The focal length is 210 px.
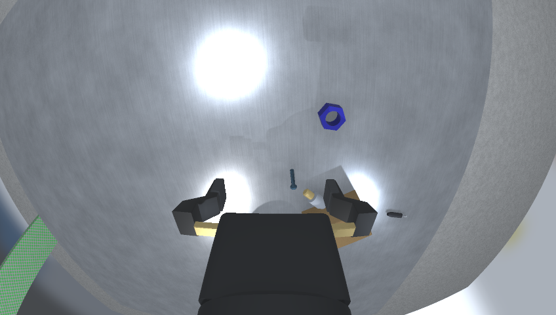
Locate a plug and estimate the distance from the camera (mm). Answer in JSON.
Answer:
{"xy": [314, 199], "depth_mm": 268}

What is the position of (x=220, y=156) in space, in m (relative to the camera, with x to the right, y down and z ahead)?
(-0.069, -0.001, 0.252)

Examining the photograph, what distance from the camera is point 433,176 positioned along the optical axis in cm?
27.8

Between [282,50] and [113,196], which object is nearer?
[282,50]

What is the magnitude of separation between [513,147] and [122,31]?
268.4 cm

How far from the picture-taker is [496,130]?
1086mm

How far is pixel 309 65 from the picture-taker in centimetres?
20.2

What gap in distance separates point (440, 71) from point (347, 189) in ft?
0.671

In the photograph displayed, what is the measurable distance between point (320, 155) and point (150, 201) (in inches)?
10.30

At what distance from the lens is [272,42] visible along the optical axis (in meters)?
0.190

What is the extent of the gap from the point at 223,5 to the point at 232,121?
12.6 centimetres

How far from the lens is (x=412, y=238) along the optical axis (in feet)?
1.162

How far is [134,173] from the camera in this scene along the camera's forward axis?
262 mm

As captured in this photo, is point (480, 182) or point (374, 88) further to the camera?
point (480, 182)

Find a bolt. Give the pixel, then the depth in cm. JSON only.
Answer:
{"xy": [293, 184], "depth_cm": 26.7}

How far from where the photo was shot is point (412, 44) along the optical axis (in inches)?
7.33

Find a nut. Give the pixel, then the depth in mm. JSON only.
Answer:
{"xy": [334, 123], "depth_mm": 226}

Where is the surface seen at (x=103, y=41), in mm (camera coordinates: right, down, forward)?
(-211, -141, 169)

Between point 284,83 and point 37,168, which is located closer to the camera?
point 284,83

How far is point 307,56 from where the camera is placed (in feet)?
0.649
